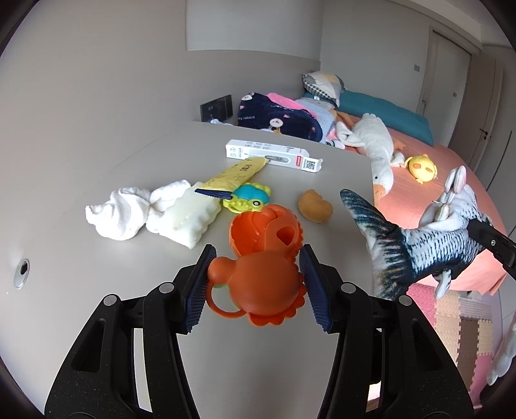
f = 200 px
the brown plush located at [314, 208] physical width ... 3.1 centimeters
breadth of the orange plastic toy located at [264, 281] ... 4.3 centimeters
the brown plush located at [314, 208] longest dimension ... 4.5 centimeters
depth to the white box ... 32.7 centimeters
